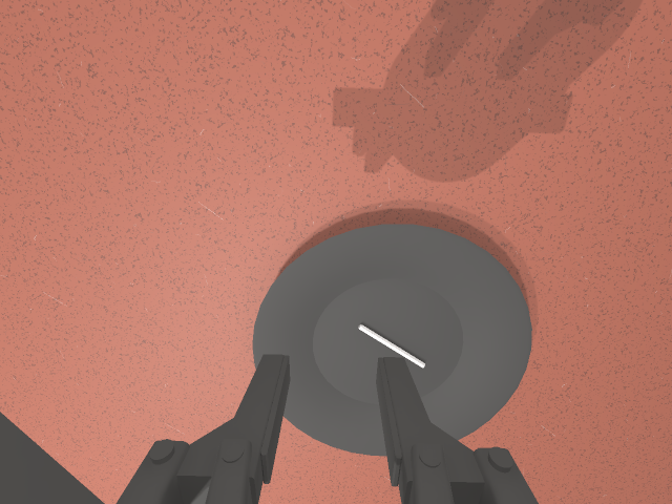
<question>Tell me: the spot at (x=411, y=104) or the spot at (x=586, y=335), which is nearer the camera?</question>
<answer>the spot at (x=411, y=104)</answer>
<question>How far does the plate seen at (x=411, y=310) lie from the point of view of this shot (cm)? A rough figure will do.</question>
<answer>24 centimetres</answer>
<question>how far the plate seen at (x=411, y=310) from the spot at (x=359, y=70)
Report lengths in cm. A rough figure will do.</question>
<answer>17 centimetres</answer>
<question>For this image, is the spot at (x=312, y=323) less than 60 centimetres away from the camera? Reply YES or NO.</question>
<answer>YES</answer>
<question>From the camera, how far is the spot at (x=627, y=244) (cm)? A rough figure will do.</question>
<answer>22 centimetres</answer>
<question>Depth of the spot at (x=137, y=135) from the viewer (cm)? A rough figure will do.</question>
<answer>20 centimetres</answer>
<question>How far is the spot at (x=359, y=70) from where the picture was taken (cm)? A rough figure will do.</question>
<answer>19 centimetres</answer>
